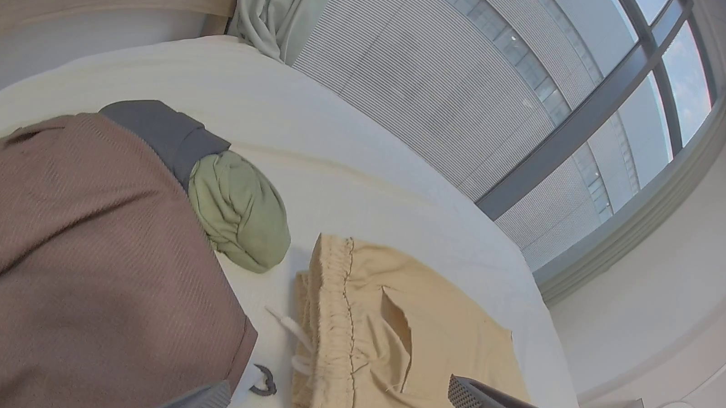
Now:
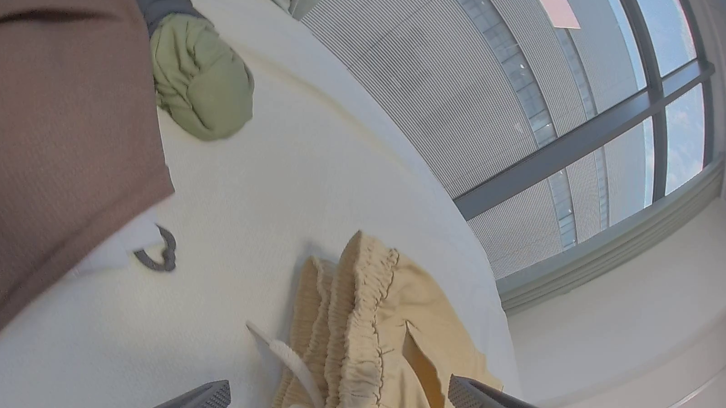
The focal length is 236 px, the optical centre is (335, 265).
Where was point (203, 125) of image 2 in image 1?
[257, 263]
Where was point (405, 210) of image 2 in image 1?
[433, 249]
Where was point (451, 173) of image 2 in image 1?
[472, 170]
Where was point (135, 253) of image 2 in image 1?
[249, 388]
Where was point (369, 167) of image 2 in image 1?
[394, 221]
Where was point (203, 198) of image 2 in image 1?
[277, 327]
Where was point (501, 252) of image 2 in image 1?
[539, 237]
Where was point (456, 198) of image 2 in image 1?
[482, 195]
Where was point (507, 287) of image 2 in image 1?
[551, 273]
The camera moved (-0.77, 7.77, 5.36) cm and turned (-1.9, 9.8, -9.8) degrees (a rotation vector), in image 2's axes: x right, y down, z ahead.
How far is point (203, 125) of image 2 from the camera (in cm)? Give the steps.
Same point in image 1: (257, 263)
Lens distortion: too large to triangulate
Depth by eye: about 14.1 cm
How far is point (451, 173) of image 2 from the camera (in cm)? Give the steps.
Same point in image 1: (472, 170)
Lens distortion: too large to triangulate
Depth by eye: about 121.2 cm
